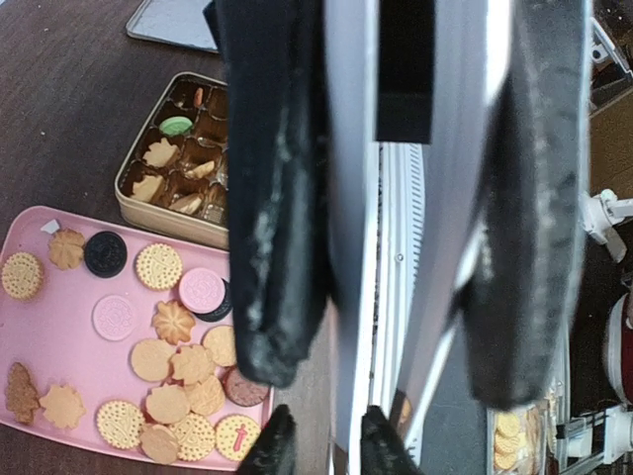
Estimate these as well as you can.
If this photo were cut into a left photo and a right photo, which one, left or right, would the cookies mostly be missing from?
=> Right.
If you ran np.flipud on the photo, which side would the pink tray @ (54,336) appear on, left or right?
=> Left.
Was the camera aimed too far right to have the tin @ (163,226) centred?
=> Yes.
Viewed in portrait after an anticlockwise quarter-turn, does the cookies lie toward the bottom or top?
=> Bottom.
